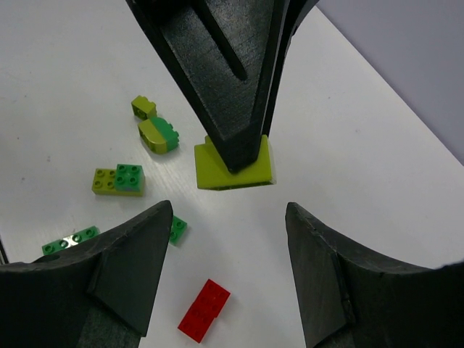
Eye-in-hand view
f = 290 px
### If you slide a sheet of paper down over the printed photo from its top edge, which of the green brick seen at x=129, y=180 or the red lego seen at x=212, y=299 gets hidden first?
The green brick.

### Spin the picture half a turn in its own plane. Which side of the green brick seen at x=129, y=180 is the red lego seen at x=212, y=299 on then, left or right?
Left.

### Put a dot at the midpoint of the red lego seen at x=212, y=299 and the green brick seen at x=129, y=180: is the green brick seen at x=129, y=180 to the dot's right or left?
Left.

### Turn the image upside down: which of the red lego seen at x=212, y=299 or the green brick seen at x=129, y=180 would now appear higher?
The red lego.

